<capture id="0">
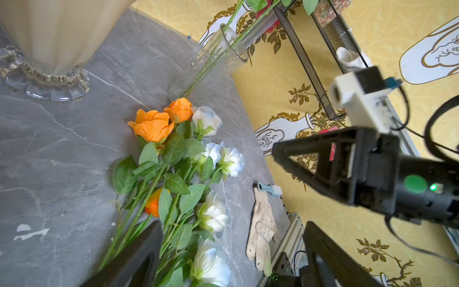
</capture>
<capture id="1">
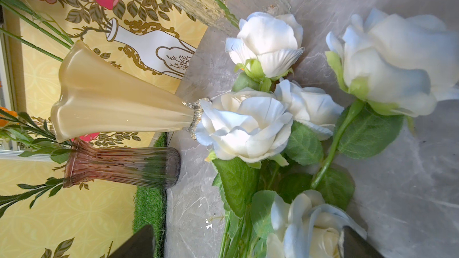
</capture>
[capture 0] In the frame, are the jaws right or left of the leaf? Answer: right
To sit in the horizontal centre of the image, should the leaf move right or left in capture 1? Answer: left
